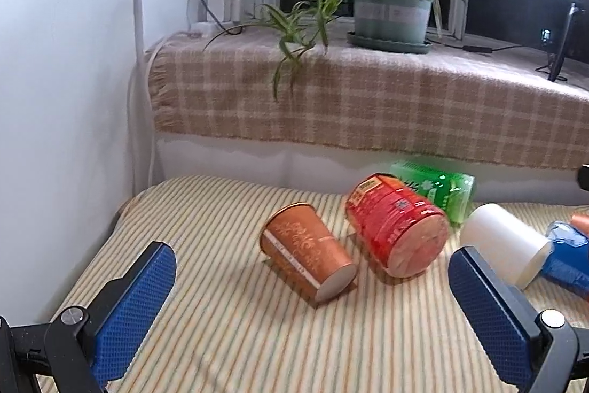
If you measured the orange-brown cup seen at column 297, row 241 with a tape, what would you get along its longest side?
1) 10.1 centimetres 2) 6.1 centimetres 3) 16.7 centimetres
1
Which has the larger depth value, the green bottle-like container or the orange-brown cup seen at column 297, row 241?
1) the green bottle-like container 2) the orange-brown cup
1
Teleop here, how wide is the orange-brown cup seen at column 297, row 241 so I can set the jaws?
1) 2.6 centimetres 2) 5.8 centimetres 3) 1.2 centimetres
2
